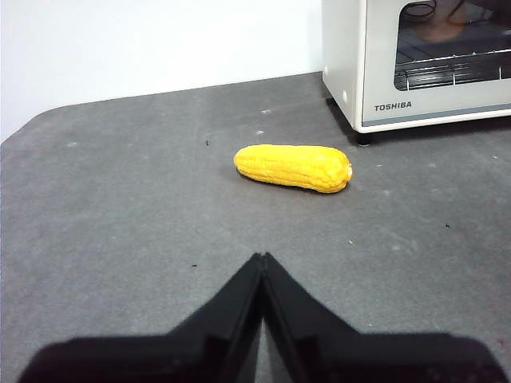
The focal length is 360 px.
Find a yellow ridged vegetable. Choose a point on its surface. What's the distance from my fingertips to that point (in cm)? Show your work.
Where the fingertips would meet: at (264, 279), depth ≈ 12.3 cm
Yellow ridged vegetable: at (294, 166), depth ≈ 36.7 cm
Forward = object depth - fingertip depth = 36.7 - 12.3 = 24.4 cm
Right of the fingertips ≈ 3.2 cm
Down from the fingertips ≈ -5.6 cm
Straight-line distance = sqrt(forward^2 + right^2 + down^2) = sqrt(24.4^2 + 3.2^2 + (-5.6)^2) = 25.2 cm
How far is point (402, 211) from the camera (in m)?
0.337
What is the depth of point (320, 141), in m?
0.477
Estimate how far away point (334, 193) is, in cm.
37.3
